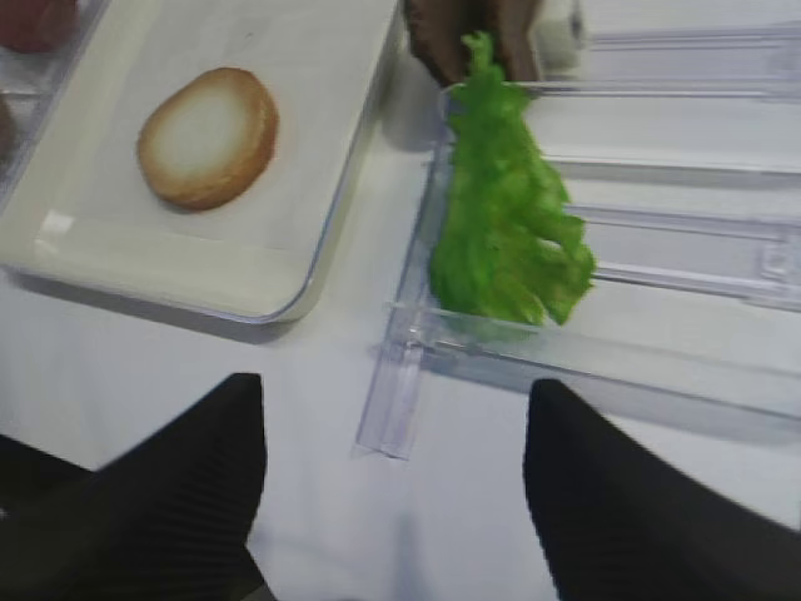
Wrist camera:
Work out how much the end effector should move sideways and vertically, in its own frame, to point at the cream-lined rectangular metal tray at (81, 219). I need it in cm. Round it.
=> 22 centimeters to the left, 5 centimeters down
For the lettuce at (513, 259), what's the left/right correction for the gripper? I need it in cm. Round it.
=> 5 centimeters to the right
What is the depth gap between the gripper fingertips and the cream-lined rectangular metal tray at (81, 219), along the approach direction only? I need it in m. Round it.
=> 0.30 meters
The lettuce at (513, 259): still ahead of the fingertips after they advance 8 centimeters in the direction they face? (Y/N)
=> Y
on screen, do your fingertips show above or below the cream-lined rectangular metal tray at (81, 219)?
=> below
